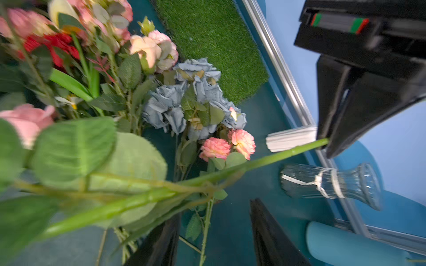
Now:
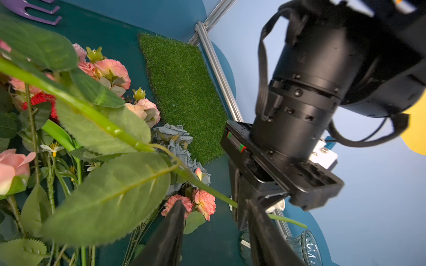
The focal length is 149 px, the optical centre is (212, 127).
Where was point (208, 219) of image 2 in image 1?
[248, 158]
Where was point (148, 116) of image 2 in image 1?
[164, 52]
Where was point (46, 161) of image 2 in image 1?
[71, 115]
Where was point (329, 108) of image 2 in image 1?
moved
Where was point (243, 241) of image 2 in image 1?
[284, 176]
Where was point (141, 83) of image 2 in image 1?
[146, 12]
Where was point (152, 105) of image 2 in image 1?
[166, 37]
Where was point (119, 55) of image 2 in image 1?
out of view
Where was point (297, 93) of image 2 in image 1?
out of view
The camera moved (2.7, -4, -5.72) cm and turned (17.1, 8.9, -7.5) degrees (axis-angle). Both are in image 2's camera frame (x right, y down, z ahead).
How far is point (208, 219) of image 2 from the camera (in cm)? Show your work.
Match in image 1: (248, 158)
Lens distortion: small, but non-square pixels can throw off triangulation
Depth: about 39.0 cm
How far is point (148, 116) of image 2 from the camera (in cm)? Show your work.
Match in image 1: (164, 52)
Lens distortion: small, but non-square pixels can throw off triangulation
Depth: about 38.4 cm
